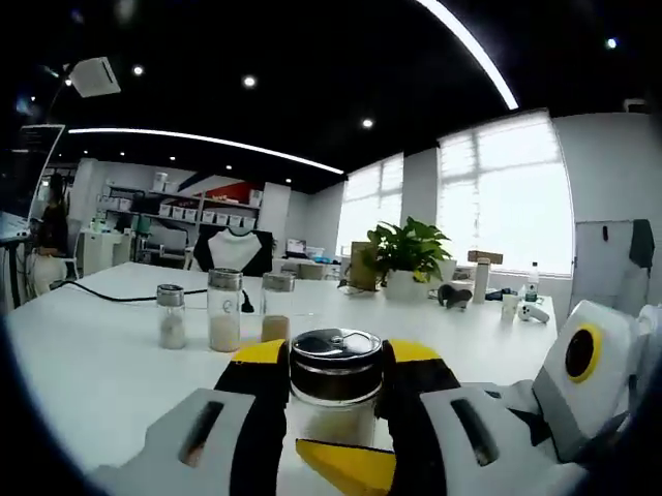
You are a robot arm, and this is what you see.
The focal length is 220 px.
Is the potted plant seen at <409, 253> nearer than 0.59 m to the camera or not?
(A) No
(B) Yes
A
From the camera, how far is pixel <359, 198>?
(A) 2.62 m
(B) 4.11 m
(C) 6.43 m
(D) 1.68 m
B
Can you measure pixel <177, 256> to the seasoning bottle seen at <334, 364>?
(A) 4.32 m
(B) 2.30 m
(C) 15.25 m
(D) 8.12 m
A
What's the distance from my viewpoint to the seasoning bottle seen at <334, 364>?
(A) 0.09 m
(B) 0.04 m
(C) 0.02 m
A
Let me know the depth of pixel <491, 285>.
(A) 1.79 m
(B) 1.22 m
A
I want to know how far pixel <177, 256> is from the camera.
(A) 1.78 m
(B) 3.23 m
B
